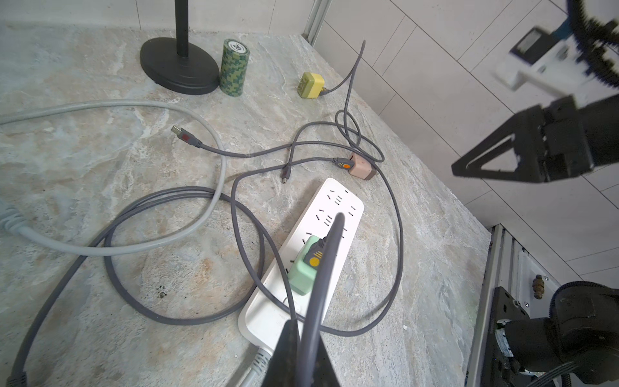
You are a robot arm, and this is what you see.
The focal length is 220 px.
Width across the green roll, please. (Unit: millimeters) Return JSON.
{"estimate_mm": 39}
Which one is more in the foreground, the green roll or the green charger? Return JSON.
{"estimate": "green charger"}
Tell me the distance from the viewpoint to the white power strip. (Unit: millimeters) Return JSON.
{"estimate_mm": 193}
